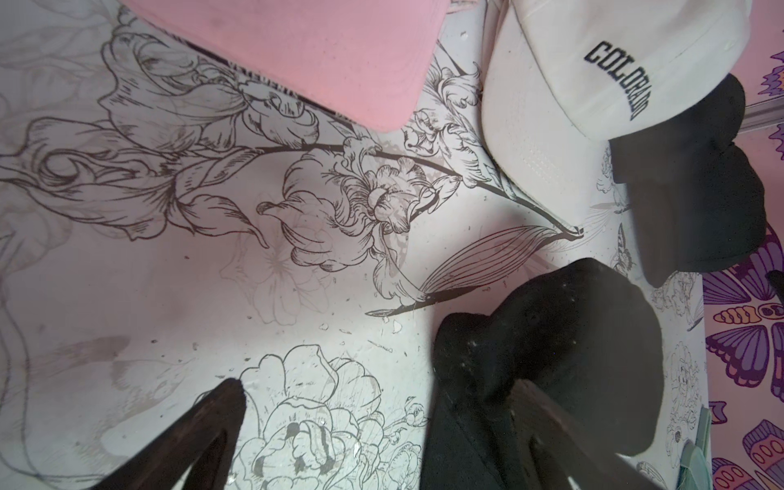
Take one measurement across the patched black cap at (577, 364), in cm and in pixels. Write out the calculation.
Real size ≈ 14.8 cm
Edge pixels: (433, 406), (661, 341)
Size in pixels = √((661 − 433)² + (406 − 341)²) = 237 px
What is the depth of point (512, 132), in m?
0.22
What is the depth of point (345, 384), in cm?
15.4
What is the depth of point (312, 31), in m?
0.11
